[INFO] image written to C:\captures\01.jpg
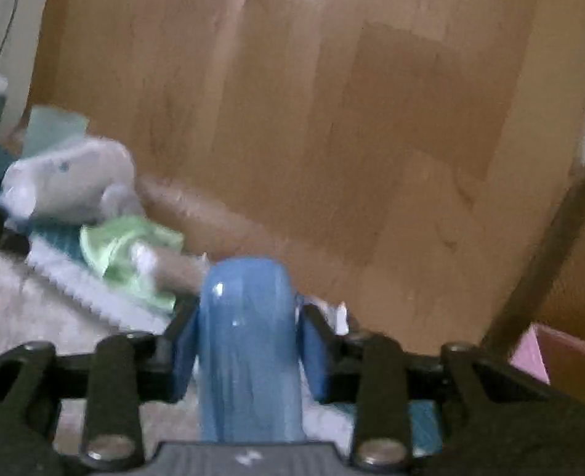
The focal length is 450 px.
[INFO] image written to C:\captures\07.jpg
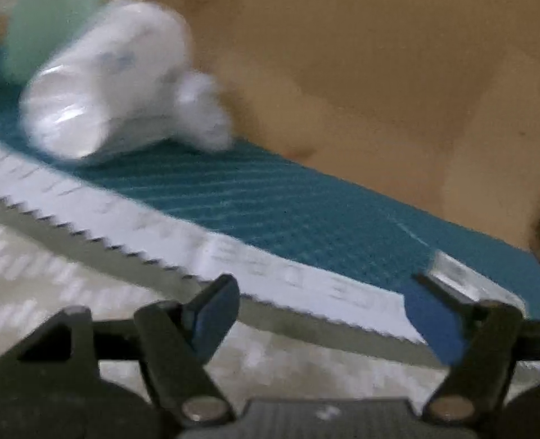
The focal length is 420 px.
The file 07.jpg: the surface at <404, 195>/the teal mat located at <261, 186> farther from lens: The surface at <404, 195>
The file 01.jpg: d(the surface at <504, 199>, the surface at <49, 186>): 458 millimeters
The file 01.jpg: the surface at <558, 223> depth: 404 millimeters
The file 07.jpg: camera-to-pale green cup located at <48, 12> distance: 259 millimeters
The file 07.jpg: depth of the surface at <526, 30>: 328 millimeters
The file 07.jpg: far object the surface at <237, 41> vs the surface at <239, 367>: The surface at <237, 41>
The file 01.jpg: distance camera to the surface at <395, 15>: 427 millimeters
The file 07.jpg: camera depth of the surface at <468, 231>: 396 millimeters
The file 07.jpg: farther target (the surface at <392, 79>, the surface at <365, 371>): The surface at <392, 79>
